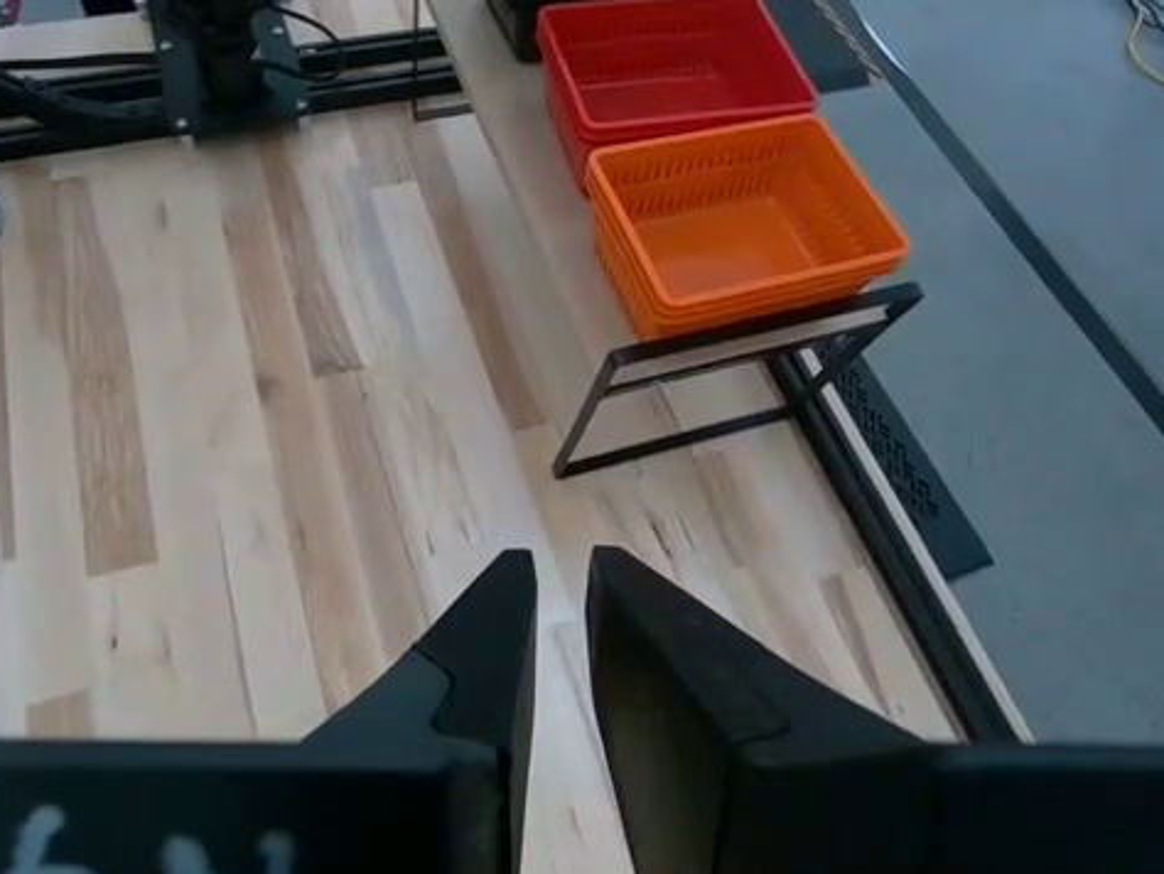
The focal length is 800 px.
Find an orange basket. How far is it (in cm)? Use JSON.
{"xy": [747, 224], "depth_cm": 50.7}
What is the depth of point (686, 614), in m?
0.082
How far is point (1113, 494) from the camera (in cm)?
162.5
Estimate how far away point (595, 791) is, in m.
0.495
